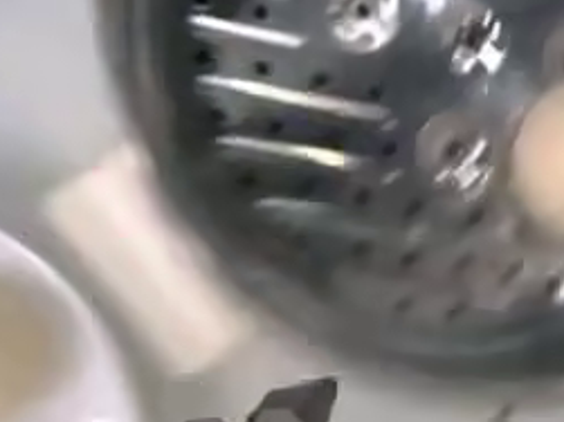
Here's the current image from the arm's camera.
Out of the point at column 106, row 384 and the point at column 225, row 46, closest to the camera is the point at column 225, row 46.
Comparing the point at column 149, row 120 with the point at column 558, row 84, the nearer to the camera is the point at column 149, row 120.
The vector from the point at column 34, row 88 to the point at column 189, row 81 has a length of 17.9 cm.
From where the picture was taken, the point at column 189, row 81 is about 32.1 cm away.
